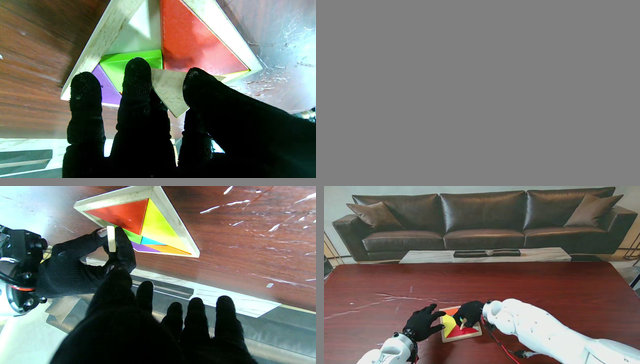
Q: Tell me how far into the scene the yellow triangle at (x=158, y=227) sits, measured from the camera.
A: 7.5 inches
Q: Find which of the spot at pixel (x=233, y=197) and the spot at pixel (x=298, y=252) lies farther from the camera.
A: the spot at pixel (x=298, y=252)
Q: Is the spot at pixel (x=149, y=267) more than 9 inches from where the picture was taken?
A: yes
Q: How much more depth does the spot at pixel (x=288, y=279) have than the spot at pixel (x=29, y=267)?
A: 2.4 inches
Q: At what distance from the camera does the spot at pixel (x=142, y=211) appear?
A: 6.6 inches
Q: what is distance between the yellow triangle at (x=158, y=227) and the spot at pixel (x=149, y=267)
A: 11.6 inches
